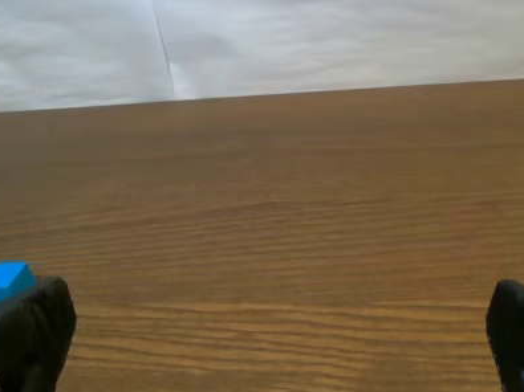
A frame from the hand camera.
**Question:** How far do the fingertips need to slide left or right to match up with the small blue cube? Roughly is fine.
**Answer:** left 211 mm

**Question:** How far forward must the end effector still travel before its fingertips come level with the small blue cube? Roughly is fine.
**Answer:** 177 mm

